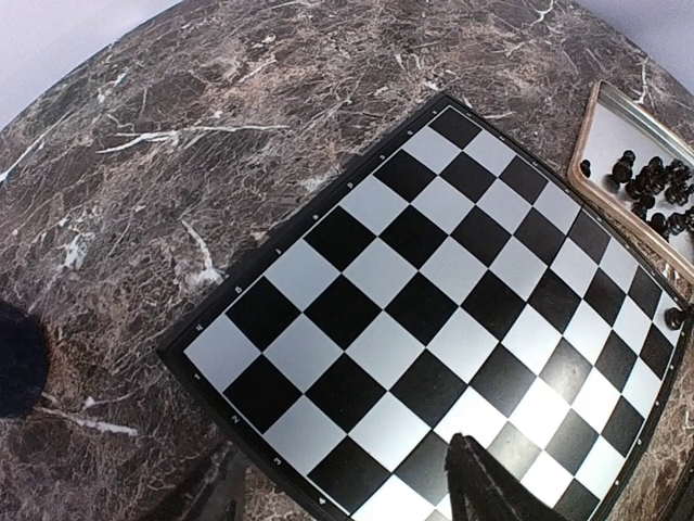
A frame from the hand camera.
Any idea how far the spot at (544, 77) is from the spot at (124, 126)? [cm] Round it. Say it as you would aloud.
Forty-one centimetres.
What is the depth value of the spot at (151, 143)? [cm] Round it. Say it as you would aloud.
Twenty-seven centimetres.
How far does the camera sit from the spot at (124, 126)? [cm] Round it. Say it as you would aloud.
Twenty-eight centimetres.
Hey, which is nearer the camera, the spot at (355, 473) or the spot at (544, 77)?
The spot at (355, 473).
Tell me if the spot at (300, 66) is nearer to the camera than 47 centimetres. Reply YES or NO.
YES.
